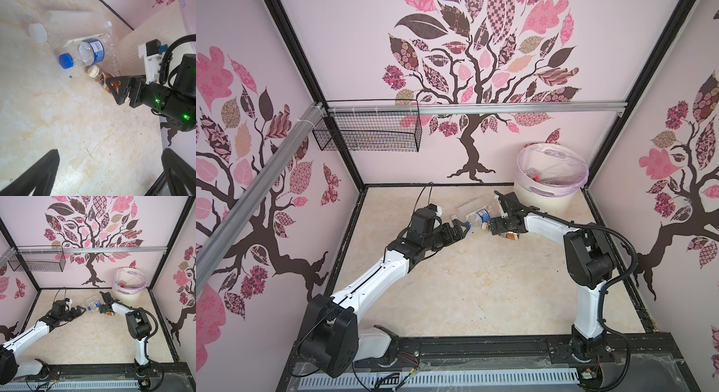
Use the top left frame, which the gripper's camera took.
The white cap seen at column 38, row 32 is positioned to the gripper's left.
Measured from the fingertips, the brown-labelled bottle seen at column 100, row 77 is 0.236m away.
The axial distance from the jaws to the white cap seen at column 38, row 32 is 0.164m.
